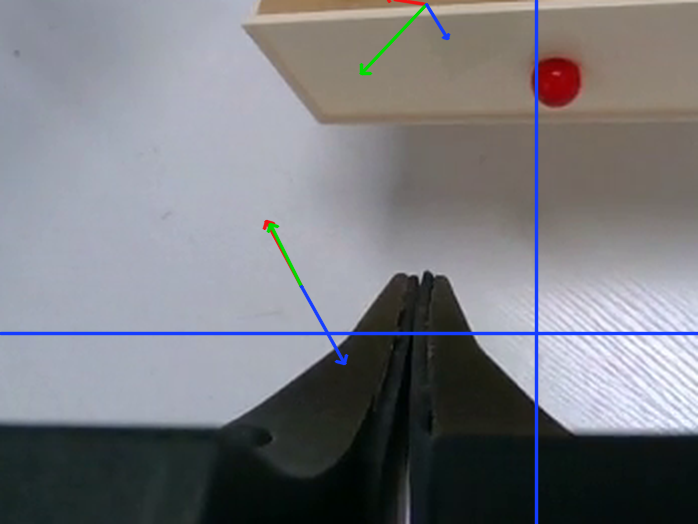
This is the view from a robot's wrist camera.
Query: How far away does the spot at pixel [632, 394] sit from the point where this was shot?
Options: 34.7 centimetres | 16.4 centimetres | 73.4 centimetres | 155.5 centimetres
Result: 34.7 centimetres
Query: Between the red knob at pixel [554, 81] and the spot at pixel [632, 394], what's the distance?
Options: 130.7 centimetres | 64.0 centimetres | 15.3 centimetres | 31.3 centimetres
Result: 15.3 centimetres
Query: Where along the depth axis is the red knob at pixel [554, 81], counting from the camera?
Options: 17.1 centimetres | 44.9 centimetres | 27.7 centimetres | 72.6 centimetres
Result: 27.7 centimetres
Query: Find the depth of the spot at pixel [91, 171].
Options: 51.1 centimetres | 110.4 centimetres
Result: 51.1 centimetres
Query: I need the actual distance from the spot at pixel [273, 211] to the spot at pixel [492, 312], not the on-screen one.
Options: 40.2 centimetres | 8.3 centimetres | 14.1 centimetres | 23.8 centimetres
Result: 14.1 centimetres
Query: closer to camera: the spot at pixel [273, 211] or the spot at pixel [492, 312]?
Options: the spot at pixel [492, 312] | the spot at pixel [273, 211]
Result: the spot at pixel [492, 312]
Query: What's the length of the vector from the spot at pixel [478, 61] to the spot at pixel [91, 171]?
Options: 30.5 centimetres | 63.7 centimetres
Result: 30.5 centimetres
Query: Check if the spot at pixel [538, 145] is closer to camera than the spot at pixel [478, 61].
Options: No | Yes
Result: No
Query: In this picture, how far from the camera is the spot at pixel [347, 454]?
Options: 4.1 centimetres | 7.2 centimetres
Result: 7.2 centimetres
